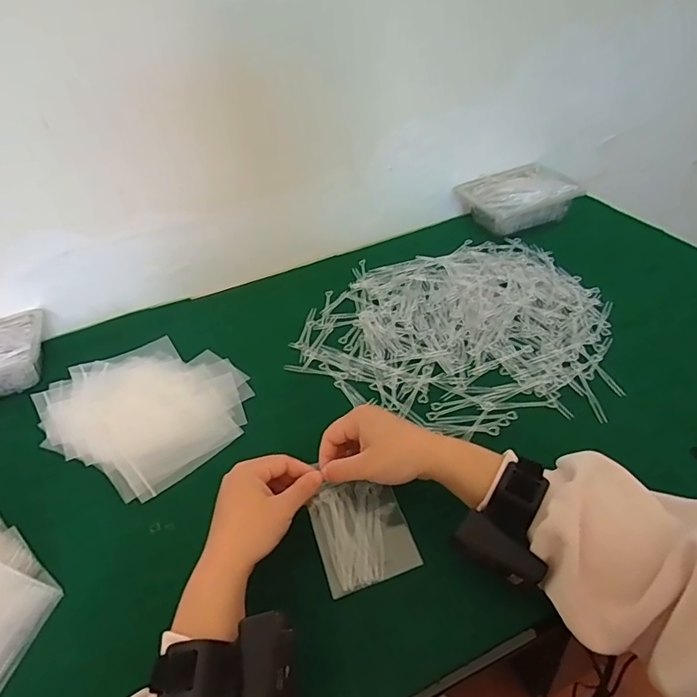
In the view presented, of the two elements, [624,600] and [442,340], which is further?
[442,340]

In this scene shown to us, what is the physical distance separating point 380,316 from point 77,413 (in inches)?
14.88

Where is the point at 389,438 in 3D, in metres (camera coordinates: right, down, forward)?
(0.036, 0.077, 0.434)

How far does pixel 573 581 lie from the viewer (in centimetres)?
35.5

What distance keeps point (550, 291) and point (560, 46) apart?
0.57m

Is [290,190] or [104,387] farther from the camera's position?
[290,190]

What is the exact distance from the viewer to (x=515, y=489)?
390mm

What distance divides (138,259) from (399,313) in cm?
40.0

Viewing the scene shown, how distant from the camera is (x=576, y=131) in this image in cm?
97.7

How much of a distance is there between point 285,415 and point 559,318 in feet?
1.19

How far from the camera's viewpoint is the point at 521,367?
583 mm

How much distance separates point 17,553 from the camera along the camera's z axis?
46.1 cm

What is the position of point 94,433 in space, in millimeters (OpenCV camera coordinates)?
(-271, 91, 556)

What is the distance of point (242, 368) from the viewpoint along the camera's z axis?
64.2 centimetres

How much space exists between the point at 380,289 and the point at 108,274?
39.8 cm

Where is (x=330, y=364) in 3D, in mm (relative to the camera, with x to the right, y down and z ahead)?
(-21, 20, 633)

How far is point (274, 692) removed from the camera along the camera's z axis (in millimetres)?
319

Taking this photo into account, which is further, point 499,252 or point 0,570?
point 499,252

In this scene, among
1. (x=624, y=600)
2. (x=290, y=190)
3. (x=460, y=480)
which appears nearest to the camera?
(x=624, y=600)

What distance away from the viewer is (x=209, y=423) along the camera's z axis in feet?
1.89

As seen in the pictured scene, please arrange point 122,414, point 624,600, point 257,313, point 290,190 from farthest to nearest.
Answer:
point 290,190, point 257,313, point 122,414, point 624,600

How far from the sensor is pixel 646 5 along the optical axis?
0.82 m

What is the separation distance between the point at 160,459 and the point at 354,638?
0.26 metres
